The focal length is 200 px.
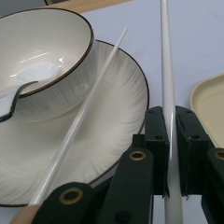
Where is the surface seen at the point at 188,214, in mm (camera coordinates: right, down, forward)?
(59, 79, 148)

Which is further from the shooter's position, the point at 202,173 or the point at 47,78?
the point at 47,78

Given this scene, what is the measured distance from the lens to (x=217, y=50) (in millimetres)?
239

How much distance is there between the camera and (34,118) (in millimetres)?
172

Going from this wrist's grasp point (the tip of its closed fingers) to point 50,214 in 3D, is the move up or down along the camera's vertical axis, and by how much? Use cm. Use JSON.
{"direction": "down", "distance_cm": 1.7}

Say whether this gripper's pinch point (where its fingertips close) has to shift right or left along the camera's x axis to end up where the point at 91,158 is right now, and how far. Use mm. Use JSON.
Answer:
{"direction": "left", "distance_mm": 46}

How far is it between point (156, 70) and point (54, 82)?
131 mm

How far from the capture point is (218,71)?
0.221m

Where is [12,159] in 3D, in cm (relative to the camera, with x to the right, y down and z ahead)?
(-8.7, 4.2, 19.8)

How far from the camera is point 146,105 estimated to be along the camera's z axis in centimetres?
17.7

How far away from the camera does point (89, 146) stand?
191mm

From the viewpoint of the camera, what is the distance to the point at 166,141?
0.074 metres

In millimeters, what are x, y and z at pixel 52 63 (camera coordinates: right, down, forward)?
(-60, -51, 222)

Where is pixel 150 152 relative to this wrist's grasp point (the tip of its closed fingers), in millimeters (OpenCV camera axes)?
(-16, 7, -41)

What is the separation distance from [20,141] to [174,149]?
6.54 inches

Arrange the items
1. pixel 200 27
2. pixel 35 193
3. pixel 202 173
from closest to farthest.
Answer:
pixel 202 173, pixel 35 193, pixel 200 27

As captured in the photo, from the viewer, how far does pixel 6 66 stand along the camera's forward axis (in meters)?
0.212

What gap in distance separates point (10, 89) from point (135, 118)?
9.9cm

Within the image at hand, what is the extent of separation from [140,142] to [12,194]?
0.128 m

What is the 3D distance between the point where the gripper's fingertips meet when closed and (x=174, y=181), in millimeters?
40

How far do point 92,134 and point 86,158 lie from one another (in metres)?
0.024

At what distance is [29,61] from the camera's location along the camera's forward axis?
0.731 ft

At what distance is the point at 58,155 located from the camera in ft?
0.623

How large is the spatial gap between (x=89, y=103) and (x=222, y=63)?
16.4cm

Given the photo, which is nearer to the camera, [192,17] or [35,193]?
[35,193]

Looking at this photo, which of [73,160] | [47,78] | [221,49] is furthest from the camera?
[221,49]
